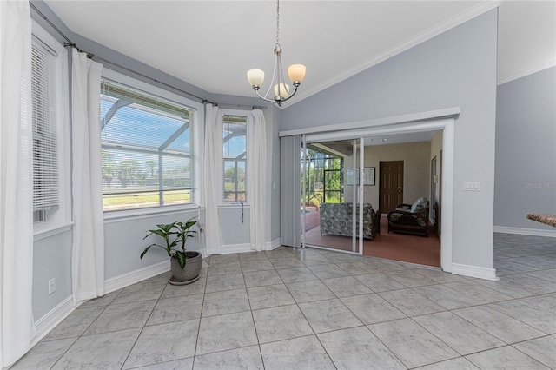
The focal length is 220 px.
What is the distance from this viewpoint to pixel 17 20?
5.02 feet

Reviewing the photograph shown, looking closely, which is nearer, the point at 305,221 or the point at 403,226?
the point at 305,221

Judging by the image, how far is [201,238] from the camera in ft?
12.2

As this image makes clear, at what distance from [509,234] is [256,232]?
580cm

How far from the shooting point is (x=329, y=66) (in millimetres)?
3600

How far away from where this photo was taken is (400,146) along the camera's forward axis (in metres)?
8.02

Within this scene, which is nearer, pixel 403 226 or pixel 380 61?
pixel 380 61

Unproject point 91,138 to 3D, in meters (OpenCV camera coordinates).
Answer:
(-1.99, -0.50, 2.40)

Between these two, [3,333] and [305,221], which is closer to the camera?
[3,333]

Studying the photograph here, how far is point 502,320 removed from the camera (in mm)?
2031

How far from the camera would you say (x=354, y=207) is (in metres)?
3.88

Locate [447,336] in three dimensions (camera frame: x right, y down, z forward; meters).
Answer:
(1.38, 1.23, 1.83)

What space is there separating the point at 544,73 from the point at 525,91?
43 centimetres

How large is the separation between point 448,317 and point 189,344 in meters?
2.30

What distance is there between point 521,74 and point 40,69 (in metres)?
8.35

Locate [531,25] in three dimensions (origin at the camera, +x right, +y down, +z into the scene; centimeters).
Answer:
(411, -259, 365)

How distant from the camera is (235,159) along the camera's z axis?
407 cm

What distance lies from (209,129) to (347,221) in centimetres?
300

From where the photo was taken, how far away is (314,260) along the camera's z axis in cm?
364

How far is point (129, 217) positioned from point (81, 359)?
1527 millimetres

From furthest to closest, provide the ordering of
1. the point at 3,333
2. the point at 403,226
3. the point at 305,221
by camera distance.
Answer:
the point at 403,226 → the point at 305,221 → the point at 3,333

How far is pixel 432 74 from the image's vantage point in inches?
127

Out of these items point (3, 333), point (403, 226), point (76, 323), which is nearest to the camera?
point (3, 333)
